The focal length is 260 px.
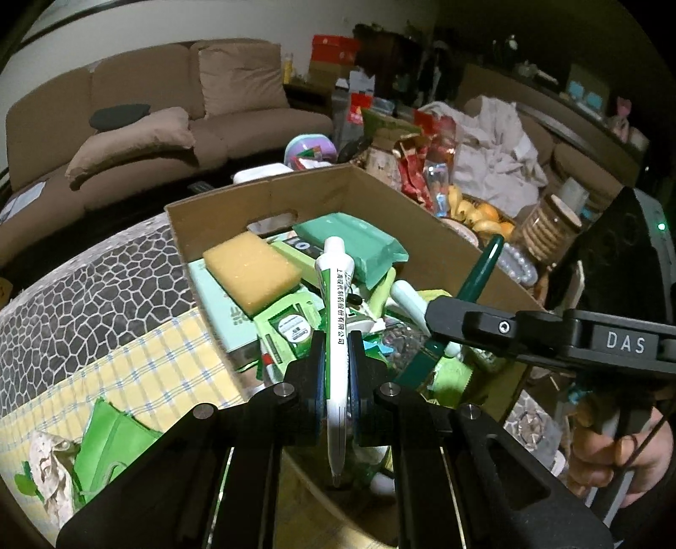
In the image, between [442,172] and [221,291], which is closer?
[221,291]

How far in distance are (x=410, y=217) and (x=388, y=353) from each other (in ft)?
0.60

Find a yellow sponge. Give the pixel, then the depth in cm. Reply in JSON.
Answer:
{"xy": [251, 272], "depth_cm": 26.8}

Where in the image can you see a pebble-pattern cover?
[93, 287]

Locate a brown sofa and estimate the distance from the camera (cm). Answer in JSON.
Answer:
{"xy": [168, 118], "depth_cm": 71.5}

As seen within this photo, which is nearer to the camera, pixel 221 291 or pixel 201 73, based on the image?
pixel 221 291

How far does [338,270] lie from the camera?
0.416 feet

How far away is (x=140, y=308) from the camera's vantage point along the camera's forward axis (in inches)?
12.16

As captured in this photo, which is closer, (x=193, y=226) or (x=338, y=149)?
(x=193, y=226)

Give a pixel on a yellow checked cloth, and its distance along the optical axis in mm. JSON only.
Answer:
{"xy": [140, 359], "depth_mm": 254}

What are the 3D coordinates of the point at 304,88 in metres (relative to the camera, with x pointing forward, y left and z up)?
(1.257, 0.185, 1.090)

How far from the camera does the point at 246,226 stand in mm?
327

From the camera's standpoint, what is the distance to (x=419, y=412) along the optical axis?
6.8cm

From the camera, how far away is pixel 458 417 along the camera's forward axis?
0.06 meters

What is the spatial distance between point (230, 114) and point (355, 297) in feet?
4.59

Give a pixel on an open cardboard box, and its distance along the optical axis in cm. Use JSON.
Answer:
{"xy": [380, 186], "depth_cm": 34.9}

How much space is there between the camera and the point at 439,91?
2.16m

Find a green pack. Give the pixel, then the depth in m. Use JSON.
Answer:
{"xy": [355, 240], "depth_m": 0.320}

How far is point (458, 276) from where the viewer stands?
30.1cm

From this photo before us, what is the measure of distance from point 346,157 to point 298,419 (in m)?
0.62

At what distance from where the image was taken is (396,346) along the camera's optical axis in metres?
0.25

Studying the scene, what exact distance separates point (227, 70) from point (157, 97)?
1.385ft

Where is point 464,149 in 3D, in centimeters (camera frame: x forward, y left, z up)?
(104.0, -61.6, 59.0)
